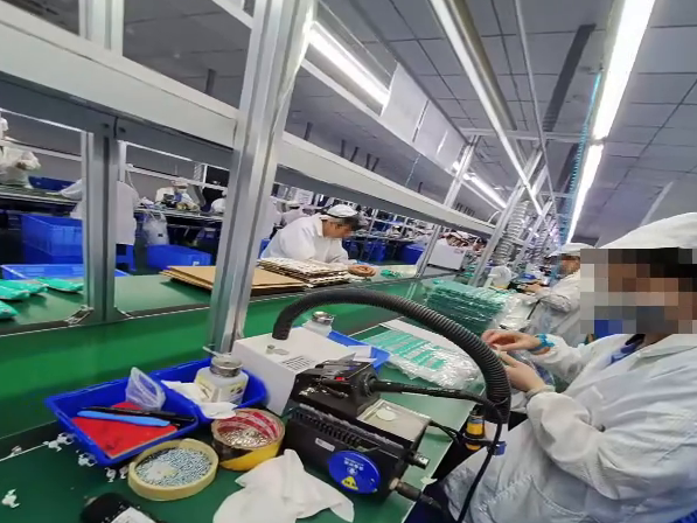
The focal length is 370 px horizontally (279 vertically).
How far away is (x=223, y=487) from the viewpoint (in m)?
0.320

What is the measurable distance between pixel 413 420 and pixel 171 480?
10.67 inches

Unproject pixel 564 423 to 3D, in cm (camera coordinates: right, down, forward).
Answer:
(39.1, 38.9, 61.9)

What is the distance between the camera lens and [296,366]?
48.7 centimetres

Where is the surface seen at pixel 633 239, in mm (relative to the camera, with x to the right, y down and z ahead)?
(453, -36, 637)

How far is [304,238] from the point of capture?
1.958m

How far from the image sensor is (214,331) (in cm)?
52.9

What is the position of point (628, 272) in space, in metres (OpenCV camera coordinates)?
(0.789, 0.057, 1.102)

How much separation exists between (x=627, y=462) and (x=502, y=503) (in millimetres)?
305

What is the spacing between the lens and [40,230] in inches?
113.55

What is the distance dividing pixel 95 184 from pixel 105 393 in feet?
1.535

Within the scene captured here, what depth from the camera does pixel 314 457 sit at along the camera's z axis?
1.208 feet

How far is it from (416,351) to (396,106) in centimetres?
116.4

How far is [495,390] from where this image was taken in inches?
16.65

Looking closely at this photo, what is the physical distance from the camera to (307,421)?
386 millimetres

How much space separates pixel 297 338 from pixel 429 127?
1550 mm

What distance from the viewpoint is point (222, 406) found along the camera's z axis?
15.93 inches
